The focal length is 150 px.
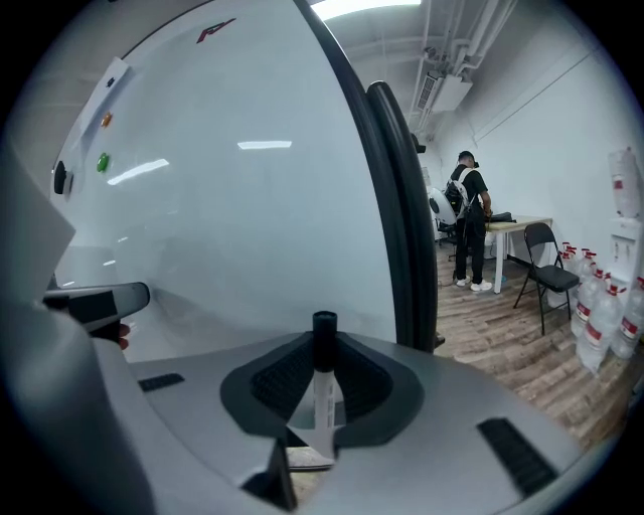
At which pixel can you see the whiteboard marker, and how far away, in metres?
(324, 393), 0.100 metres

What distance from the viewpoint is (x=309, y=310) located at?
121mm

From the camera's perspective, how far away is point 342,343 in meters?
0.090

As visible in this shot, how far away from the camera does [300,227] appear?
0.363ft

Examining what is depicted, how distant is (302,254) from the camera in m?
0.114

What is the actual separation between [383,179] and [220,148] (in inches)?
5.34

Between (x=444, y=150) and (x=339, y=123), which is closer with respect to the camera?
(x=339, y=123)

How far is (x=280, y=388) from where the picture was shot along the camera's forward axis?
0.199 ft

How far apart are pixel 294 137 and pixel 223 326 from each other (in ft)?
0.567

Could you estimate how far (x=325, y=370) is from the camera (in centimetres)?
9.9

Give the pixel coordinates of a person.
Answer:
[469,216]

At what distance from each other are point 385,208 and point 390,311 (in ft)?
0.294

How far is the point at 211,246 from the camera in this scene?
107 mm

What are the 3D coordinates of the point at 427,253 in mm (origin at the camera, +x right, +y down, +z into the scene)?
(81, -3, 108)

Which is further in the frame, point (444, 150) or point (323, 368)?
point (444, 150)

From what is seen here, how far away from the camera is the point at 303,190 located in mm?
107

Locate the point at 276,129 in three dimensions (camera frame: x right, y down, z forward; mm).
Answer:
(-39, -103, 97)

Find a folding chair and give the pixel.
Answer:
(543, 267)

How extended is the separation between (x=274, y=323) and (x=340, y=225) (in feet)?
0.321

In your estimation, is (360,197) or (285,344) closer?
(285,344)
